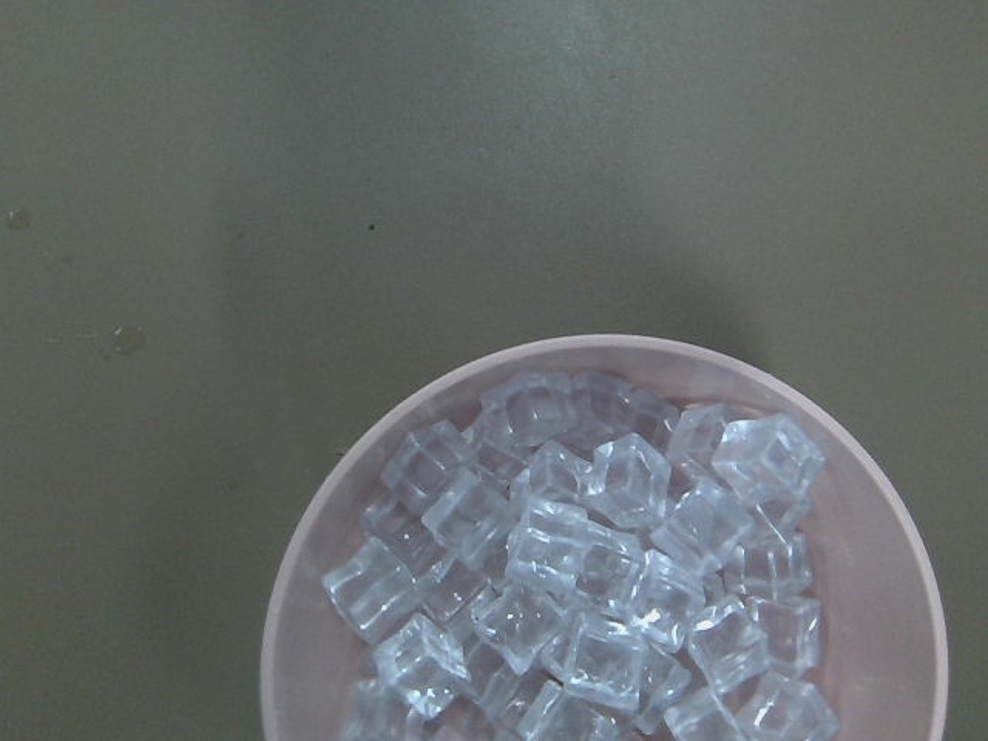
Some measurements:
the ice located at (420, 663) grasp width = 29 mm
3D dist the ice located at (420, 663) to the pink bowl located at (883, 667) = 150 mm
